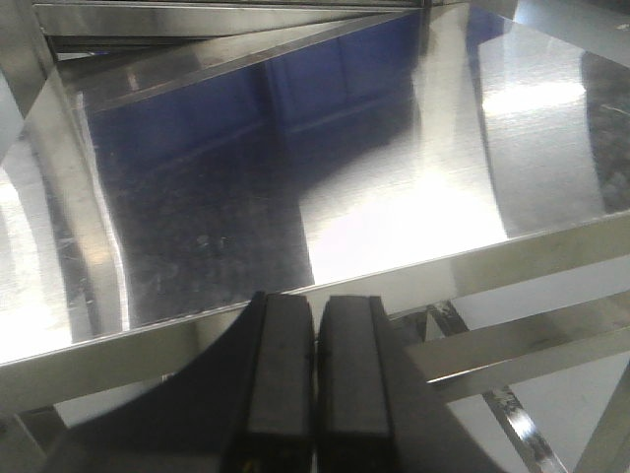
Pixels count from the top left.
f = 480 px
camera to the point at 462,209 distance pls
25.6 centimeters.
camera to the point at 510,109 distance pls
38.9 centimeters.
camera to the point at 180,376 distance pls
7.9 centimeters.
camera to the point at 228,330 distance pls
9.5 centimeters.
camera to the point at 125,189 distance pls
34.9 centimeters.
